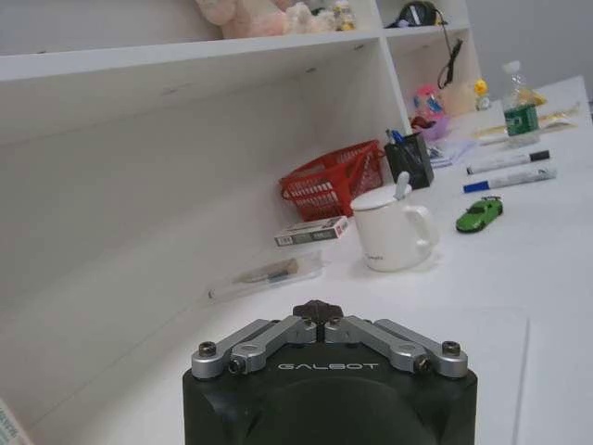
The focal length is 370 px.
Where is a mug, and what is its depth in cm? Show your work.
Pixel: (398, 234)
Edges: (359, 236), (432, 218)
Size in pixels = sqrt((432 - 359)^2 + (236 - 218)^2) = 75 px
Actual size ≈ 9.7 cm
Distance from the camera = focal length * actual size / size in pixels = 370 * 9.7 / 75 = 47.9 cm
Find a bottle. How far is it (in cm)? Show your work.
Pixel: (522, 122)
Edges: (512, 62), (525, 145)
Size in pixels = sqrt((525 - 512)^2 + (145 - 62)^2) = 84 px
Actual size ≈ 17.9 cm
Distance from the camera = focal length * actual size / size in pixels = 370 * 17.9 / 84 = 78.8 cm
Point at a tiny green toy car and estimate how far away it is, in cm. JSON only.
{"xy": [485, 210], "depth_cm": 51.0}
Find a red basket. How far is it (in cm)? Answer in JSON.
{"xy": [321, 187], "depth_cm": 75.4}
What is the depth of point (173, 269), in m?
0.62
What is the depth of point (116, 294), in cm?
54.9
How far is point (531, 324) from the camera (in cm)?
30.7
